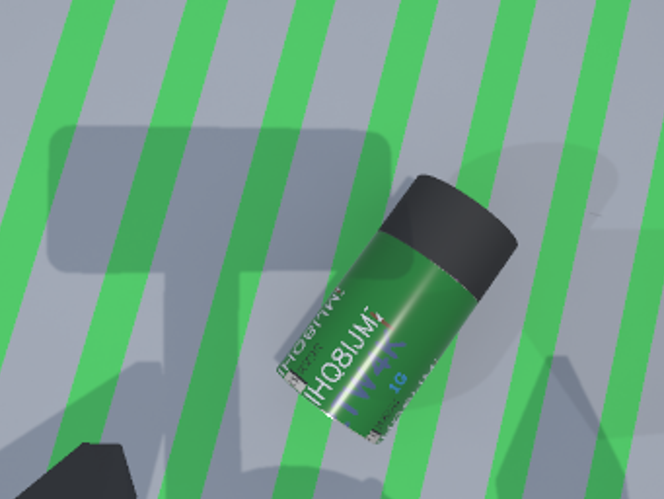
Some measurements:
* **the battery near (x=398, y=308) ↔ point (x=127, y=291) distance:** 61 mm
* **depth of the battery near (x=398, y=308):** 154 mm
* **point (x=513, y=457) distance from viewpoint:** 179 mm
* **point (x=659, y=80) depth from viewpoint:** 185 mm
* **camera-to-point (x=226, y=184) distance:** 179 mm
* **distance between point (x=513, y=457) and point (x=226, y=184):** 88 mm
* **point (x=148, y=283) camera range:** 178 mm
